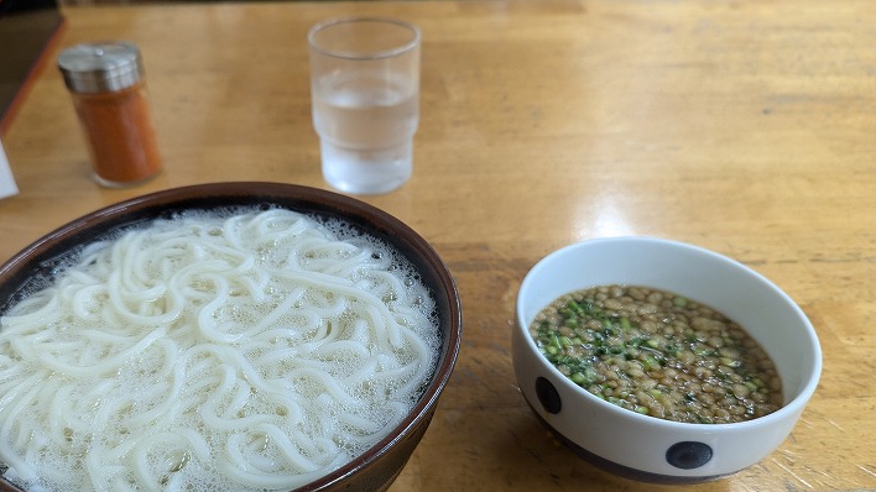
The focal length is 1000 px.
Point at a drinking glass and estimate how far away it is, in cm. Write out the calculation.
Pixel: (365, 100)
Edge pixels: (363, 17), (368, 193)
Apparent size = √((368 − 363)² + (193 − 17)²) = 176 px
Physical size ≈ 10.6 cm
Distance from the camera = focal length × physical size ÷ apparent size = 1000 × 10.6 ÷ 176 = 60.2 cm
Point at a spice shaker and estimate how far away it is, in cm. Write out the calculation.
Pixel: (113, 110)
Edge pixels: (93, 43), (134, 184)
Apparent size = √((134 − 93)² + (184 − 43)²) = 147 px
Physical size ≈ 8.6 cm
Distance from the camera = focal length × physical size ÷ apparent size = 1000 × 8.6 ÷ 147 = 58.5 cm
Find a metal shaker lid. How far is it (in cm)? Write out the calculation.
Pixel: (100, 66)
Edge pixels: (58, 68), (142, 63)
Apparent size = √((142 − 58)² + (68 − 63)²) = 84 px
Physical size ≈ 4.8 cm
Distance from the camera = focal length × physical size ÷ apparent size = 1000 × 4.8 ÷ 84 = 57.1 cm
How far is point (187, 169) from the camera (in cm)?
62.1
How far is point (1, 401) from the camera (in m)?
0.381
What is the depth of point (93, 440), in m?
0.372
